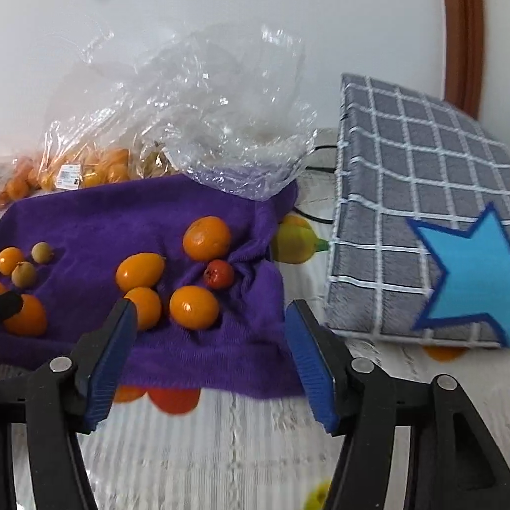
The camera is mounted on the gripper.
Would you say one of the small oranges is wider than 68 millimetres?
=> no
